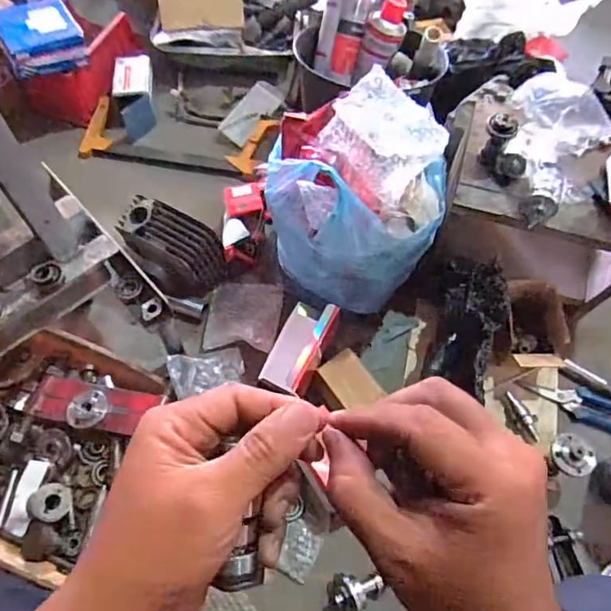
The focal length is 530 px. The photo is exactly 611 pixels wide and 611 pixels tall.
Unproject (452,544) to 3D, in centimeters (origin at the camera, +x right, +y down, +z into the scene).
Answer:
(5.9, 9.7, 21.2)

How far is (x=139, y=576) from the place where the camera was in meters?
0.216

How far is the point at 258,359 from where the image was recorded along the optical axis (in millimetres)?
757

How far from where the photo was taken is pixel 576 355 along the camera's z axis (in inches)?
34.19

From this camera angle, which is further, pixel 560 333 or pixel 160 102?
pixel 160 102

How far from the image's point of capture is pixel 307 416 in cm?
24.4

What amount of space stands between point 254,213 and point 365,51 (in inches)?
12.74

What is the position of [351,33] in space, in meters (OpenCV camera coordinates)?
(0.073, -0.436, 0.860)

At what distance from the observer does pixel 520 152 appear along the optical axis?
71.3cm

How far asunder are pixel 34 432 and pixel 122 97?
66.2 centimetres

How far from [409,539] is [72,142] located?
1099 mm

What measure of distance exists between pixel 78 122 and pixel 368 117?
73.2 cm

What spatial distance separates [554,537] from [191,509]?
635 millimetres

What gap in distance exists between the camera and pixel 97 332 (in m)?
0.823

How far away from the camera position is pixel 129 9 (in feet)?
4.198

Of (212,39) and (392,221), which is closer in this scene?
(392,221)

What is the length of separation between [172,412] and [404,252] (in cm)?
42.4

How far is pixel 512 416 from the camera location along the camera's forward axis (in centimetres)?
77.5

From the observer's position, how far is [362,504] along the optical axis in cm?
22.8

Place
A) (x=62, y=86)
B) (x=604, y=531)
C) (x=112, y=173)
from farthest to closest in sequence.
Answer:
(x=112, y=173)
(x=62, y=86)
(x=604, y=531)

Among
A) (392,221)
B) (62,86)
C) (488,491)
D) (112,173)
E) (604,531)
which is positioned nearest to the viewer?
(488,491)

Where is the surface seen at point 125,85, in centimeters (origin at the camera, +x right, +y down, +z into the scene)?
(-35.3, -43.1, 104.7)

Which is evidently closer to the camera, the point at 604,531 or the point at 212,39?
the point at 604,531
